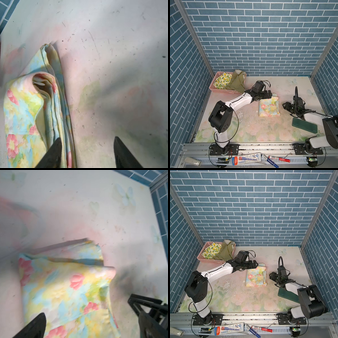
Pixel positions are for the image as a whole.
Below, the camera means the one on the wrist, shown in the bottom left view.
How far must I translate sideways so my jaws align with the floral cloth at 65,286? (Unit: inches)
1.8 in left.
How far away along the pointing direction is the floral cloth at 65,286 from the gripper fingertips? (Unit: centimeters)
Approx. 7.1 cm.
